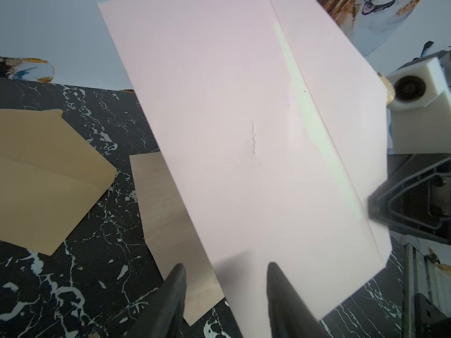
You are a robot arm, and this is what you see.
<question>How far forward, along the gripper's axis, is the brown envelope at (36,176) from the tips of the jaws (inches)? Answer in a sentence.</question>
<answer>In the pointing direction, the distance still to close between the jaws and the brown envelope at (36,176) is 5.7 inches.</answer>
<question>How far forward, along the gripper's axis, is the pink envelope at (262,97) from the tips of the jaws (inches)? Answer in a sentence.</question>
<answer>In the pointing direction, the distance still to close between the jaws and the pink envelope at (262,97) is 2.5 inches.</answer>
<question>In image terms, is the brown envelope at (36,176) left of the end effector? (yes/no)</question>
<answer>yes</answer>
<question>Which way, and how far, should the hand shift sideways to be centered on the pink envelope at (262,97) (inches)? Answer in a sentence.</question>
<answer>For the fingers to line up with the pink envelope at (262,97), the hand should shift 0.9 inches right.</answer>
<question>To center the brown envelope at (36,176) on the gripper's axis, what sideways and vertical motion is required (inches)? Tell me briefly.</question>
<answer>Move 9.4 inches left and 1.2 inches down.</answer>
